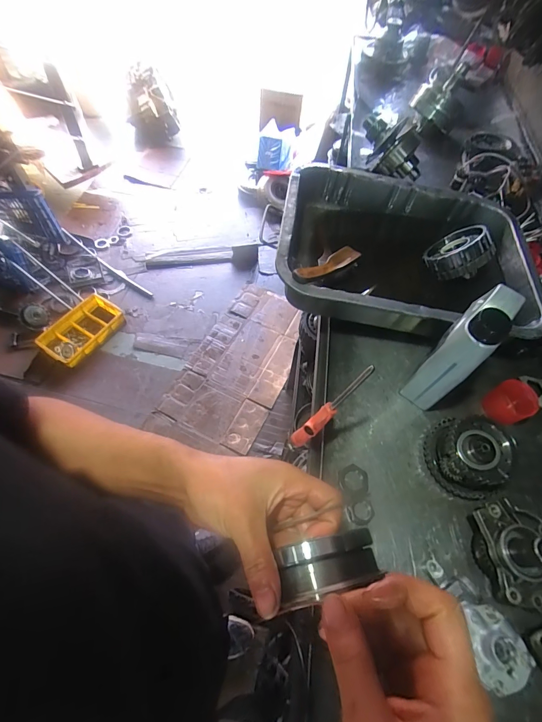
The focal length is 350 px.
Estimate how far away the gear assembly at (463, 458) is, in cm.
53.3
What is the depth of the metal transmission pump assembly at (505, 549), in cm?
45.2
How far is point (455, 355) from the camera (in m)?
0.507
